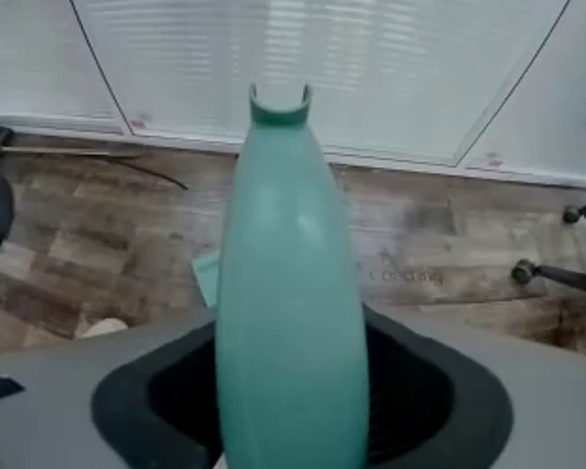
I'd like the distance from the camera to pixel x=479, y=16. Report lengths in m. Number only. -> 0.385
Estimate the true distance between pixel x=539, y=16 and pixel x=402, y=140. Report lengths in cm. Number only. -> 47.1
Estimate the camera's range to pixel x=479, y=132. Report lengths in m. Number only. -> 0.670
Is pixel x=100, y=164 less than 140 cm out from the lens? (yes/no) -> yes
